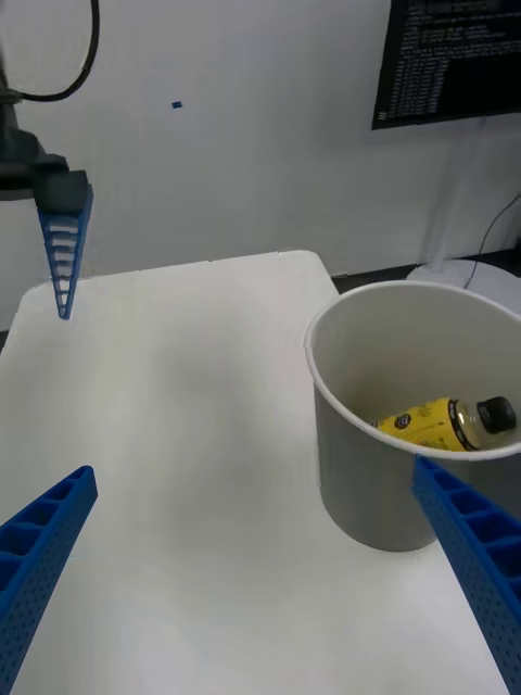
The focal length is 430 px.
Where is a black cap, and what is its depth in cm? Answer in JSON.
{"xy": [498, 414], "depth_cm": 37.8}
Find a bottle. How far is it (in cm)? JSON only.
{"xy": [442, 424], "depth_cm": 39.9}
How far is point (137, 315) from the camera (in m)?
0.785
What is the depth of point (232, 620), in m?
0.423
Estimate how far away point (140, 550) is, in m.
0.477
